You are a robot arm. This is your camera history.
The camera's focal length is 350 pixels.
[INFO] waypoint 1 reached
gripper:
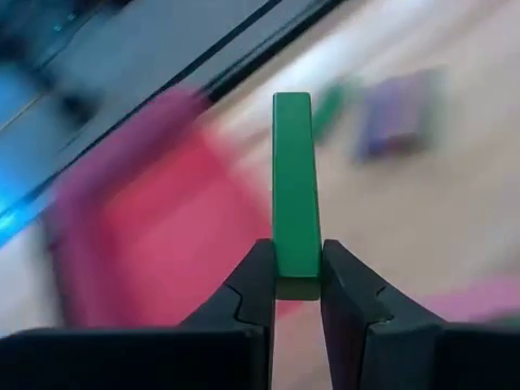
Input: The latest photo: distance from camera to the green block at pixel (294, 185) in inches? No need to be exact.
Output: roughly 5 in
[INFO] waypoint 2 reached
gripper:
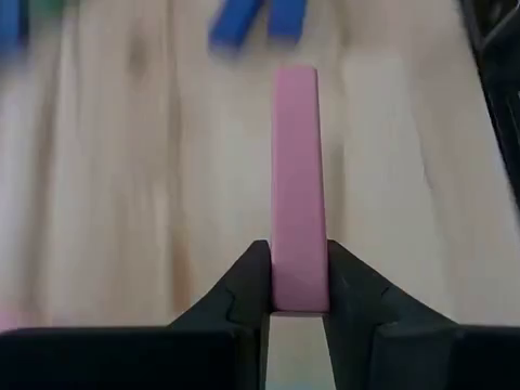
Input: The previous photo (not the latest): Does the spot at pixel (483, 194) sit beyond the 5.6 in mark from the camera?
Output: yes
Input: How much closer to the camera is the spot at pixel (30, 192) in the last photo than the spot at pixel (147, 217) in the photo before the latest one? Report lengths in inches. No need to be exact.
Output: 6 in
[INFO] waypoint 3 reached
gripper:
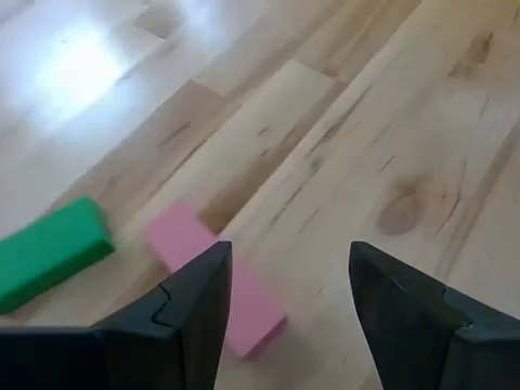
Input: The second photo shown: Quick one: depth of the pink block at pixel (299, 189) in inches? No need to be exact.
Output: roughly 4 in
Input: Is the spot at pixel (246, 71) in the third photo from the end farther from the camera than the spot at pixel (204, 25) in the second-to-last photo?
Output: yes
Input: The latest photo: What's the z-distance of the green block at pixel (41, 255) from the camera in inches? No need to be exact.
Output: roughly 6 in
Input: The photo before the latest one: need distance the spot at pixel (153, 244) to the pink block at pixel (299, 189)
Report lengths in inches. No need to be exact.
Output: roughly 6 in
